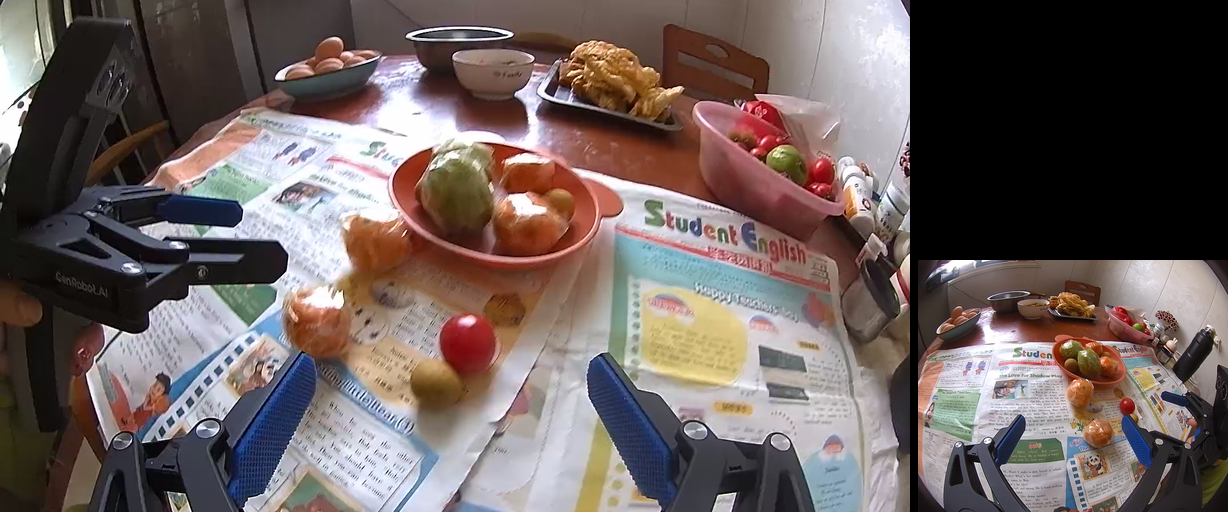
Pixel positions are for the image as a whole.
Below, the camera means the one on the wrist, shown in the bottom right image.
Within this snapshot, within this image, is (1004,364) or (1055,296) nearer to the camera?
(1004,364)

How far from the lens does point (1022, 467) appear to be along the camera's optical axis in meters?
0.110

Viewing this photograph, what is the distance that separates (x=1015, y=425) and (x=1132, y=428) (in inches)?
4.01

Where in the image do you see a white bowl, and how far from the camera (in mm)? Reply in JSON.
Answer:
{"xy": [1033, 308], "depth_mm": 300}

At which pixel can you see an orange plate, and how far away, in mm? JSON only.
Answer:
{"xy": [1119, 376], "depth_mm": 232}

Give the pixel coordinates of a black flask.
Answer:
(1193, 355)

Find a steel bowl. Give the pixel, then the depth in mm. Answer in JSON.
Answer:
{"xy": [1007, 299], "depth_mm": 300}

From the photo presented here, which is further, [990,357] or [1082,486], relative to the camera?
[990,357]

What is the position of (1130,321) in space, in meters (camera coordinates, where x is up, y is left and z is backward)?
(0.279, -0.253, -0.435)

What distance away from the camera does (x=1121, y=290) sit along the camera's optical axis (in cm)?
79.4

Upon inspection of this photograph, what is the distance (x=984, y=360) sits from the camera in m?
0.194

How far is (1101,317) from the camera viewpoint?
1.711ft

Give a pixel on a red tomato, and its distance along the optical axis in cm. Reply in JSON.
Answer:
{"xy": [1127, 405], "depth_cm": 18.5}

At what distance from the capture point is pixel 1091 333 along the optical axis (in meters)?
0.369

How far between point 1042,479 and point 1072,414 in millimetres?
104

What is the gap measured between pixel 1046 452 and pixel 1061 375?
13.6 cm

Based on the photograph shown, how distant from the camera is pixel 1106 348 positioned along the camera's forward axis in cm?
27.6

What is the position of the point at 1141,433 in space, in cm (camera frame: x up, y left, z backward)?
(-3.9, -5.5, -7.7)

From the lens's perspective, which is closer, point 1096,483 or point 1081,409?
point 1096,483

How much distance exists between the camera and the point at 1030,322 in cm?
33.6

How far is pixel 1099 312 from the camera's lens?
23.14 inches

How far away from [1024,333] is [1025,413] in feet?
0.757
